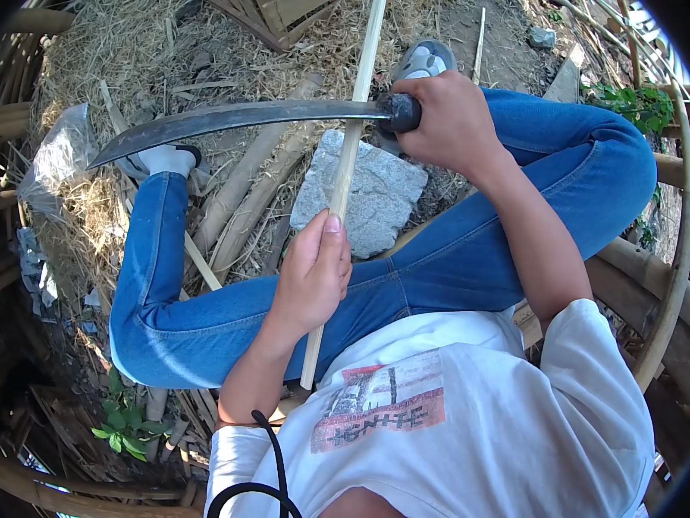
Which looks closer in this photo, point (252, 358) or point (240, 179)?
point (252, 358)

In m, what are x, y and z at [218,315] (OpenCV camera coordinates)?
(-0.172, 0.076, 0.324)

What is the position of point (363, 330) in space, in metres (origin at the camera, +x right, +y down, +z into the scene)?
(0.026, 0.098, 0.357)

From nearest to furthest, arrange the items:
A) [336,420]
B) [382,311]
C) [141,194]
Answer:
[336,420]
[382,311]
[141,194]

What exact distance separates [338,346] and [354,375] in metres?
0.074

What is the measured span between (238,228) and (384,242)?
0.977 feet

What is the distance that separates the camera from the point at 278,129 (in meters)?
0.466

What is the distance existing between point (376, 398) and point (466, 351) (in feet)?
0.325

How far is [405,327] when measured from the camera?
0.314 m

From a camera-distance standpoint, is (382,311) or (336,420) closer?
(336,420)

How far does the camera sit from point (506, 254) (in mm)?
300

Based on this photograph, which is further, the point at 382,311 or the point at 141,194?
the point at 141,194

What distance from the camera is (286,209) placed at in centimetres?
55.3

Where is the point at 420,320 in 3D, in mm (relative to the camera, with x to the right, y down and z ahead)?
(94, 75, 311)

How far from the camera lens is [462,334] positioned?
0.928ft

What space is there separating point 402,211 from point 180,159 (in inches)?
18.51

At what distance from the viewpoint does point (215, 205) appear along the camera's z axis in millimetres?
502

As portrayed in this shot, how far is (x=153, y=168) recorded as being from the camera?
17.03 inches

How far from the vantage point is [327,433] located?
8.49 inches

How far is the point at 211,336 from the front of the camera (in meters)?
0.312

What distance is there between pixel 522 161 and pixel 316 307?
33.6 cm

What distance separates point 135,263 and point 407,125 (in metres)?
0.446

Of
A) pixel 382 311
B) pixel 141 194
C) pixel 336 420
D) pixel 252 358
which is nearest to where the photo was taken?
pixel 336 420
